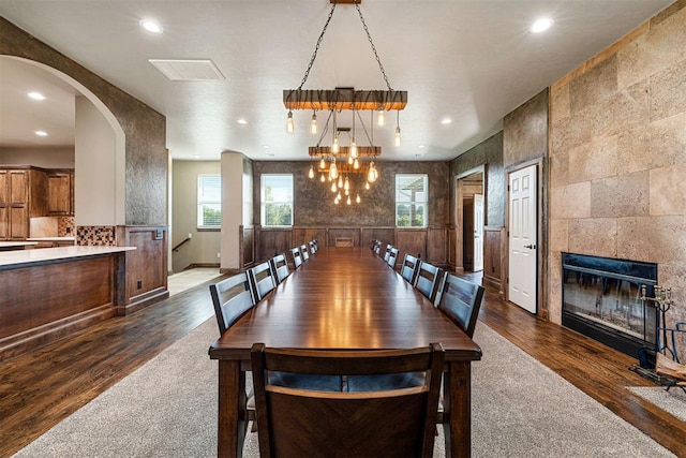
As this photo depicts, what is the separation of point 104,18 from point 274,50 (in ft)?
4.52

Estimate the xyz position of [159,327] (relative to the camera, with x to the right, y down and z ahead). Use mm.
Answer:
(-2089, 1121, 3598)

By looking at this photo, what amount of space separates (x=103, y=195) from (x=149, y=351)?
2.39 meters

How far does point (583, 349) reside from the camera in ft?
9.88

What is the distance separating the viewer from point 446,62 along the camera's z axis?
3.26m

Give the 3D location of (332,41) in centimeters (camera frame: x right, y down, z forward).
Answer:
(-9, -171, 289)

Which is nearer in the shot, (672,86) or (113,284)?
(672,86)

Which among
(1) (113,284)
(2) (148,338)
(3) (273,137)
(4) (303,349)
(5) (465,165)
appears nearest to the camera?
(4) (303,349)

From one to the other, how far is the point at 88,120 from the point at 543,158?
19.3 ft

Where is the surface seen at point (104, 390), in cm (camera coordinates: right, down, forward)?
(-167, 113, 221)

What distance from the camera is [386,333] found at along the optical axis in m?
1.23

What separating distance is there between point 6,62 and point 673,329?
22.0ft

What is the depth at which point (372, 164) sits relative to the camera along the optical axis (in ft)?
14.2

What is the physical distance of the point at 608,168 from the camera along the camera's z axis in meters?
3.07

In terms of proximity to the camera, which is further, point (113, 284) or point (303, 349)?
point (113, 284)

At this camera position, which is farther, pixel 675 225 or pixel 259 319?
pixel 675 225

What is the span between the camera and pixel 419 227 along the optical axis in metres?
8.55

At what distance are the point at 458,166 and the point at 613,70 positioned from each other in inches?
195

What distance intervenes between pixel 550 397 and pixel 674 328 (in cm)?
127

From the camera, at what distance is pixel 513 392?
7.19 ft

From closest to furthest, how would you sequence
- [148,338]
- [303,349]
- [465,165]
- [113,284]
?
[303,349] → [148,338] → [113,284] → [465,165]

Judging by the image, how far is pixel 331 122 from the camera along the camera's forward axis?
17.5 feet

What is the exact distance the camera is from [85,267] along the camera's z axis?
3643mm
